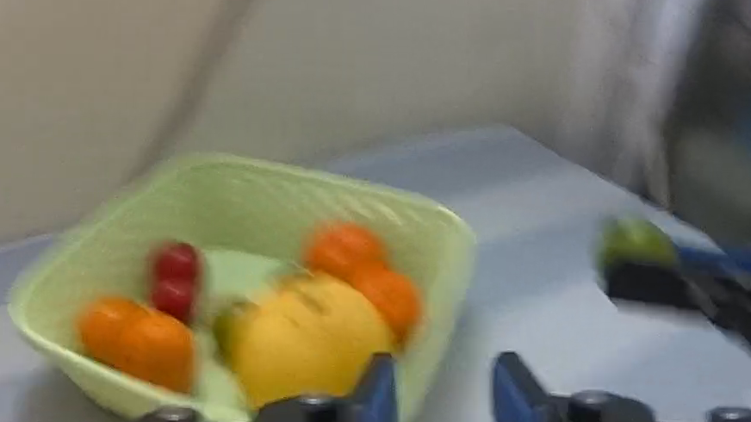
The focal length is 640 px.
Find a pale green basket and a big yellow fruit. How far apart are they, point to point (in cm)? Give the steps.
Pale green basket: at (232, 178), depth ≈ 34.9 cm
Big yellow fruit: at (310, 337), depth ≈ 22.1 cm
Offset in the image plane ≈ 9.9 cm
Depth offset = 34.9 − 22.1 = 12.8 cm
Distance = √(offset in the image plane² + depth offset²) = √(9.9² + 12.8²) = 16.2 cm
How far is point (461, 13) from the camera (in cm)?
49.1
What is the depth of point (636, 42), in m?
0.58
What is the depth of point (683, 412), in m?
0.29
